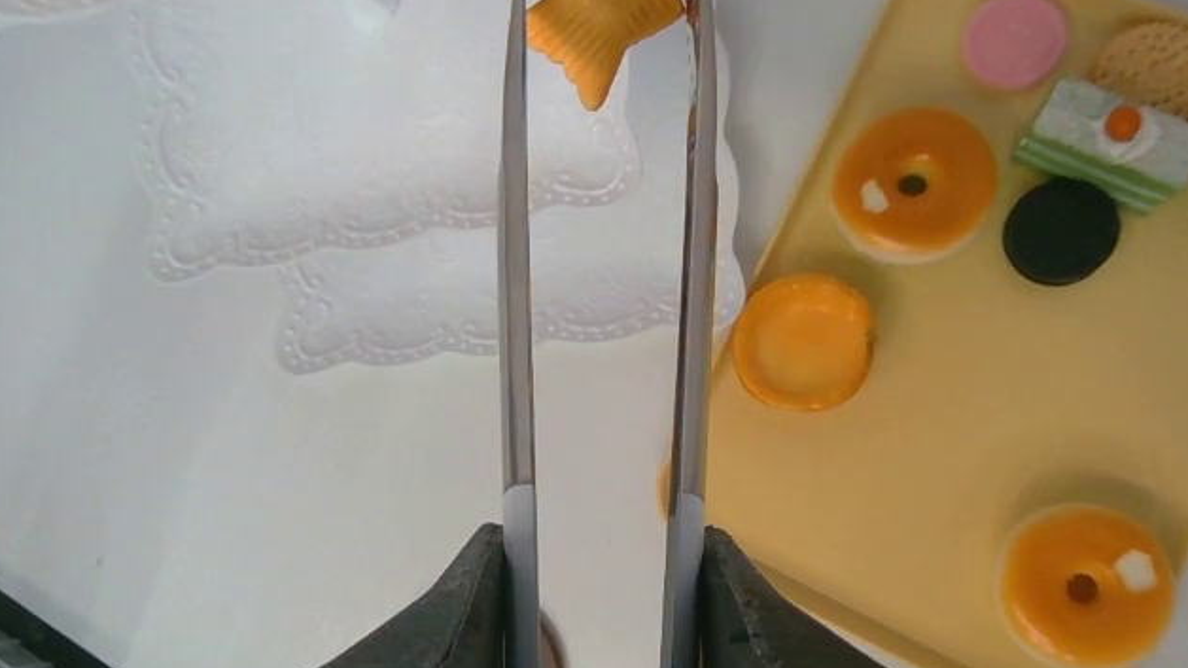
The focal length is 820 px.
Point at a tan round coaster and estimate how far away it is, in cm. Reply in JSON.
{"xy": [1154, 69], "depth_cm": 35.0}
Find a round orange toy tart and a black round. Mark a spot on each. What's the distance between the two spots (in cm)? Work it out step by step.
Round orange toy tart: pixel (1086, 576), depth: about 33.8 cm
Black round: pixel (1060, 239), depth: about 35.8 cm
Difference across the image: about 14.6 cm
Depth difference = 35.8 - 33.8 = 2.0 cm
Straight-line distance = sqrt(difference across the image^2 + depth difference^2) = sqrt(14.6^2 + 2.0^2) = 14.7 cm
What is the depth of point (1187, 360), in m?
0.352
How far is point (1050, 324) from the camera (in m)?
0.365
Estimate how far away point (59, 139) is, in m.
0.490
